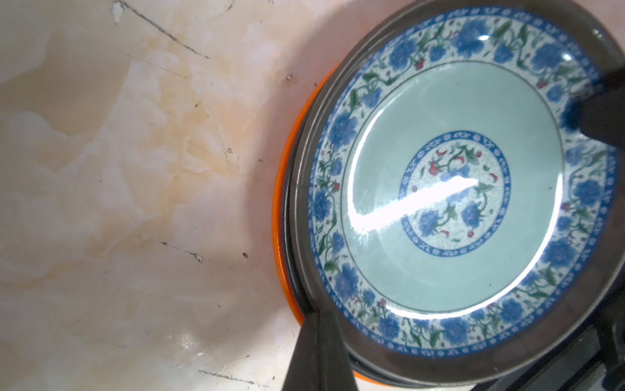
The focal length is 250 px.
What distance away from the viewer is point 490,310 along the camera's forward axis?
0.127 m

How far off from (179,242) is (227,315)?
0.037 meters

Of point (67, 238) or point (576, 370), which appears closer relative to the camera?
point (67, 238)

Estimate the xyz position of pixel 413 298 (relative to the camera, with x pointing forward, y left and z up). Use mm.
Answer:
(122, -49, -46)

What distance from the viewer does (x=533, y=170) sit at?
0.405 ft

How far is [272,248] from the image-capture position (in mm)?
115

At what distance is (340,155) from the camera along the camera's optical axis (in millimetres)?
106

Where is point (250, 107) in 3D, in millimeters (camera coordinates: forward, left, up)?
(105, 26, 35)

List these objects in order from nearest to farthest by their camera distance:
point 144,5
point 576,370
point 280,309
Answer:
point 144,5, point 280,309, point 576,370

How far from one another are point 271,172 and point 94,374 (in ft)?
0.334

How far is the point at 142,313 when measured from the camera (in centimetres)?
10.4

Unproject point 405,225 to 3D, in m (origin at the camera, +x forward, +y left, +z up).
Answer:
(0.119, -0.044, -0.013)

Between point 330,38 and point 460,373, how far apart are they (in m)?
0.153

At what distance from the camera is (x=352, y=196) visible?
111mm

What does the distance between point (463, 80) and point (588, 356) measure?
8.14 inches

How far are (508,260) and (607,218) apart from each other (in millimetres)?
47

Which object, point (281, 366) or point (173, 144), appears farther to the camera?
point (281, 366)

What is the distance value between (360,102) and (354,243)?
57mm

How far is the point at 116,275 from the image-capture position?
100 mm

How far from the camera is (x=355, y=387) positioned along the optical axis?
63 mm

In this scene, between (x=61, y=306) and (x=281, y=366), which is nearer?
(x=61, y=306)

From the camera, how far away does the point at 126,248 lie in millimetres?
100

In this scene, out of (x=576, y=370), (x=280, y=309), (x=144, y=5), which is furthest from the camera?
(x=576, y=370)
